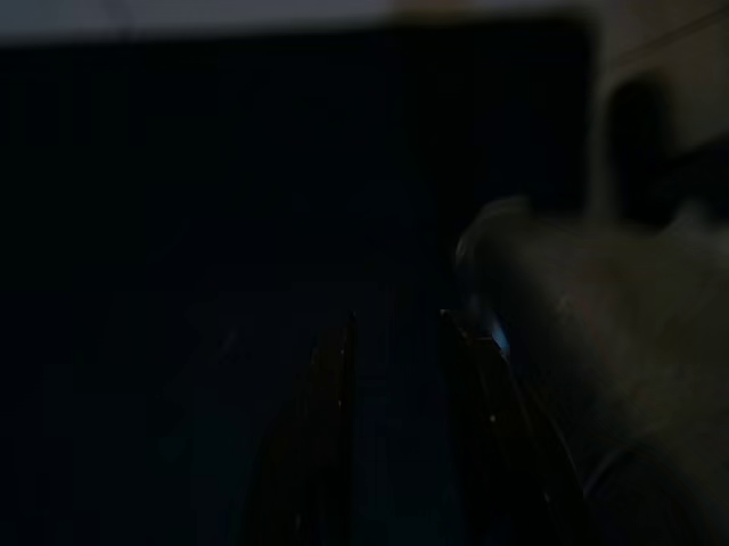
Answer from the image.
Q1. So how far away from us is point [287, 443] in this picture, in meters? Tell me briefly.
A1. Looking through the camera, point [287, 443] is about 0.069 meters away.

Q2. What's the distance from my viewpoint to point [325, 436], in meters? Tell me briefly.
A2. Relative to the camera, point [325, 436] sits at a depth of 0.070 meters.

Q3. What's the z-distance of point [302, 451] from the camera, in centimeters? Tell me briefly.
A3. The distance between the lens and point [302, 451] is 6.8 centimeters.

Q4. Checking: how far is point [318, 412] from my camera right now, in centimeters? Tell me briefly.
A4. Point [318, 412] is at a depth of 7.3 centimeters.

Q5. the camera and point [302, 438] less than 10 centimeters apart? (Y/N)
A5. Y

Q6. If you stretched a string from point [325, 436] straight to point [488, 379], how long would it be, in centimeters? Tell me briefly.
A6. In the real scene, point [325, 436] and point [488, 379] are separated by 2.9 centimeters, point to point.

